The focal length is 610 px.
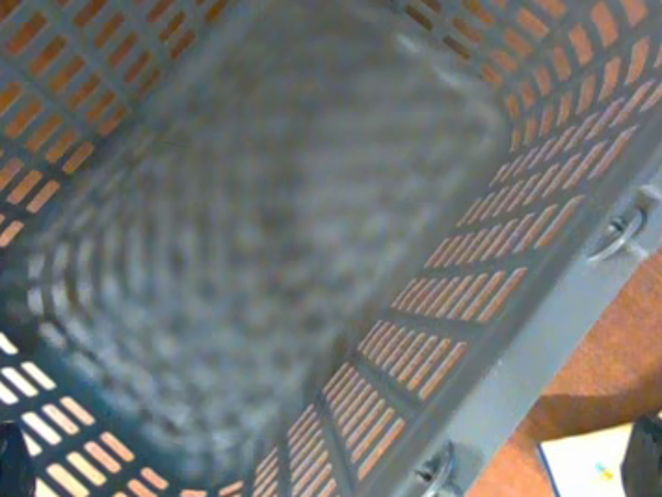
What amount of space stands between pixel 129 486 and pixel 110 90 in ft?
0.852

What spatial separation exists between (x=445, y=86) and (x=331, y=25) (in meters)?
0.101

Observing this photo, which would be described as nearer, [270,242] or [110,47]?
[110,47]

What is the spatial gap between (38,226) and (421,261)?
0.282 meters

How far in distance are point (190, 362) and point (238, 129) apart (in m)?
0.175

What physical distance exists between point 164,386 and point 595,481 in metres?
0.311

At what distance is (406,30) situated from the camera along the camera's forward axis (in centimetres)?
46.8

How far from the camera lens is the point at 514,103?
45.2cm

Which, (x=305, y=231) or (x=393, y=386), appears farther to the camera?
(x=305, y=231)

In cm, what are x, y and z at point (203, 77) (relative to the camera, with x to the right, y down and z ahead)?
(-9.7, -13.0, 45.8)

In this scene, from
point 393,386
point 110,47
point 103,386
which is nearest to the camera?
point 393,386

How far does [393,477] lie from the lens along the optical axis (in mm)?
192

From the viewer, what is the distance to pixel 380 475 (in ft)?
0.649

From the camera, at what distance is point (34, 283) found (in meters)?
0.439

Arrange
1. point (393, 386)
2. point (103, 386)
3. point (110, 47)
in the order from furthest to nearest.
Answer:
1. point (103, 386)
2. point (110, 47)
3. point (393, 386)

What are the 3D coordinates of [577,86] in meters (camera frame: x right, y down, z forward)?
(0.150, -0.099, 0.366)

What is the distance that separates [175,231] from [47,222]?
9.4 cm

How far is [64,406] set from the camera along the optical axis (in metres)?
0.406

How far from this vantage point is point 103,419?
42.7 centimetres

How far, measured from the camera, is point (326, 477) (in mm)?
268

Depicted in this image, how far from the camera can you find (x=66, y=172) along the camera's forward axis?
1.422 ft

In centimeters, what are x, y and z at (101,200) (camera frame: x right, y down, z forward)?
(-16.9, -3.6, 44.5)

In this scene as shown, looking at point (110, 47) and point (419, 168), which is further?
point (419, 168)
